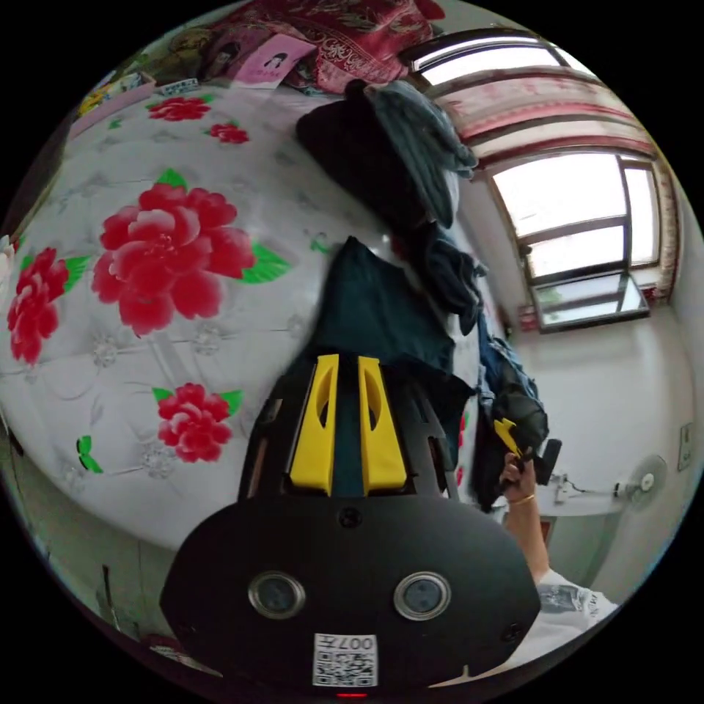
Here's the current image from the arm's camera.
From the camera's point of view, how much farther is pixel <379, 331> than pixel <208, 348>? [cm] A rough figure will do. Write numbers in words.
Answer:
twenty centimetres
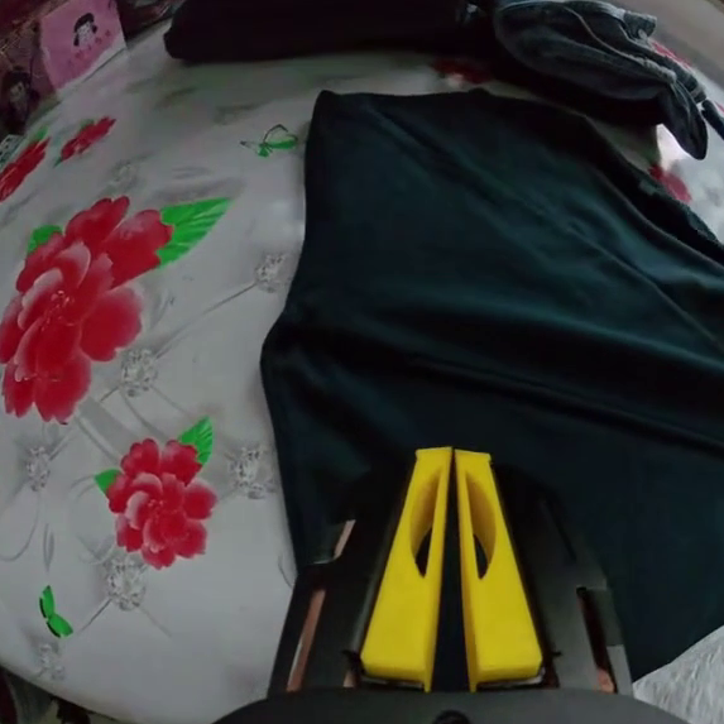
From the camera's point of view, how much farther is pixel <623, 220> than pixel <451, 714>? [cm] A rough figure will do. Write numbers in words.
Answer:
twenty-eight centimetres
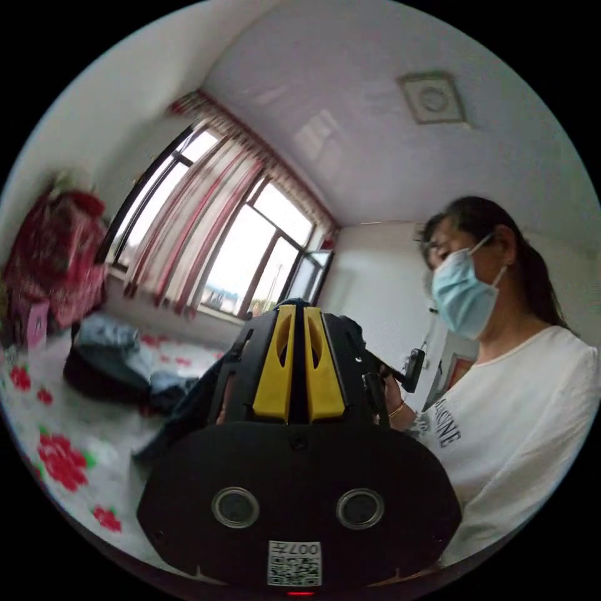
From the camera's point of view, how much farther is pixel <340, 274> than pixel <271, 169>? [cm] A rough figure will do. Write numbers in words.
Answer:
eighty-one centimetres
